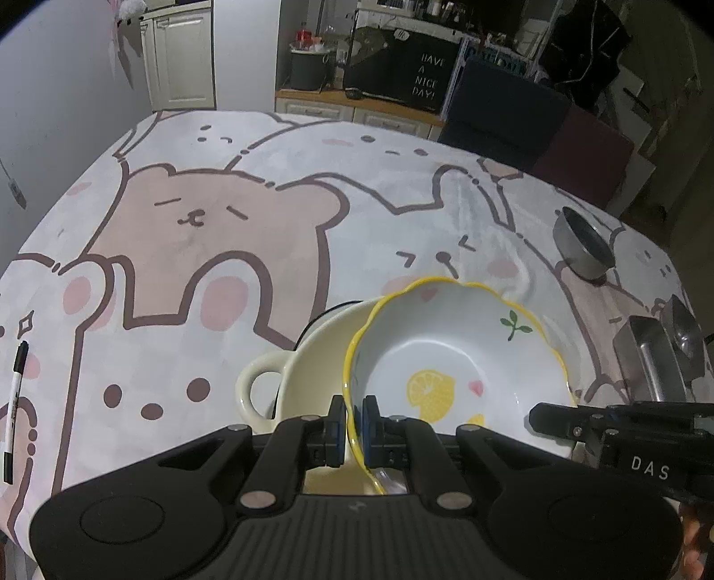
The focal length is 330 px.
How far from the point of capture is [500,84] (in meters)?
0.800

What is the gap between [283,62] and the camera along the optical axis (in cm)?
153.8

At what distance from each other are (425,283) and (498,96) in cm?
107.7

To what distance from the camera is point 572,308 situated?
1.191 feet

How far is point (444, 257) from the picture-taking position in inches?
14.34

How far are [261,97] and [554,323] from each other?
2.158m

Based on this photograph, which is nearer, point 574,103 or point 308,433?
point 308,433

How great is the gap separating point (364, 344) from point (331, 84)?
2230 millimetres

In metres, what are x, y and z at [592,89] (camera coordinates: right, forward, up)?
(1.380, 1.192, 1.380)

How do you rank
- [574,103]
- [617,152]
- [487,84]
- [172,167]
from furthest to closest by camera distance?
1. [617,152]
2. [574,103]
3. [487,84]
4. [172,167]

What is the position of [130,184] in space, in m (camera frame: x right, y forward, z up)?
(-0.321, 0.362, 0.200)

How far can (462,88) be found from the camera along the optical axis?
2.812 ft

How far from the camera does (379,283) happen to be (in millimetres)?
328

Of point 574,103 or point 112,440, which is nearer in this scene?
point 112,440

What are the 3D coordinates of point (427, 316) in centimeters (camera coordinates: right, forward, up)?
(4.2, 19.6, 0.6)

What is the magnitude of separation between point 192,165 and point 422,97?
1.832 metres

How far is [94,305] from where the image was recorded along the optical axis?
0.265 m

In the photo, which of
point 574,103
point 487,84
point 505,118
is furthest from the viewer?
point 574,103

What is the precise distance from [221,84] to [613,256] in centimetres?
228.3

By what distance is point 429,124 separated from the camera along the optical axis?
5.796 feet

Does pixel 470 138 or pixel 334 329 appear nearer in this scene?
pixel 334 329

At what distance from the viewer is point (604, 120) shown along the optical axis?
4.363 feet

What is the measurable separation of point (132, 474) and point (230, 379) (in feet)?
0.663
